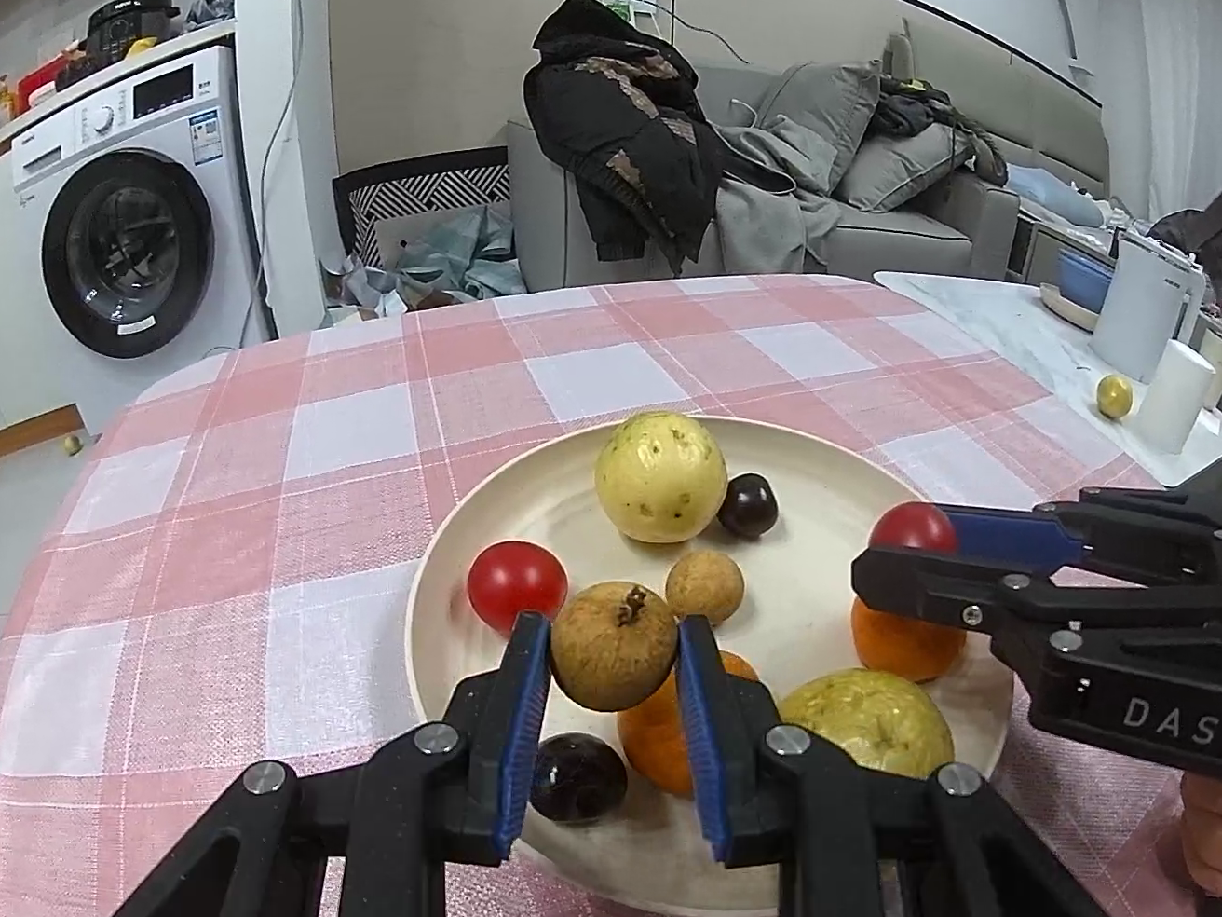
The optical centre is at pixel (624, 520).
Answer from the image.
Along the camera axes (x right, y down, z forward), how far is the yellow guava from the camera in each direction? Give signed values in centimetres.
1.6, -0.1, 19.0

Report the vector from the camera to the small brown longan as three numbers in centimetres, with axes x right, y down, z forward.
2.9, 3.3, 17.5

